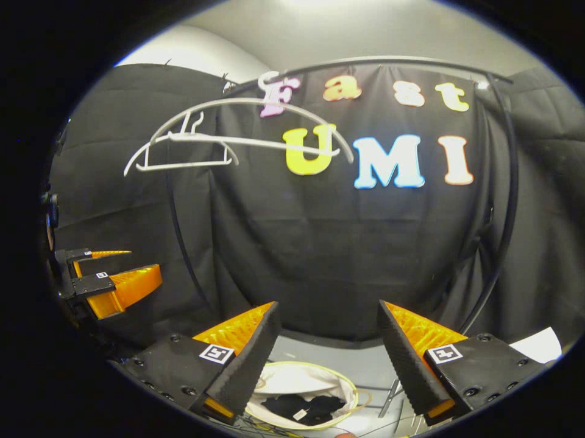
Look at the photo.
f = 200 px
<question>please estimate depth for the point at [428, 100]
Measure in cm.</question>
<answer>about 68.7 cm</answer>
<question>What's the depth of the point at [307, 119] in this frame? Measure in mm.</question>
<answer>about 976 mm</answer>
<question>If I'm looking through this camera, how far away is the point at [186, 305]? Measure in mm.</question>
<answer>about 758 mm</answer>
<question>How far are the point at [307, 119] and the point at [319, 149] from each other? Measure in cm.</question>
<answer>about 24.8 cm</answer>
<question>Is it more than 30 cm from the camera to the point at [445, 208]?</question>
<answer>yes</answer>
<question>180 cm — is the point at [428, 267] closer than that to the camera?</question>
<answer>yes</answer>
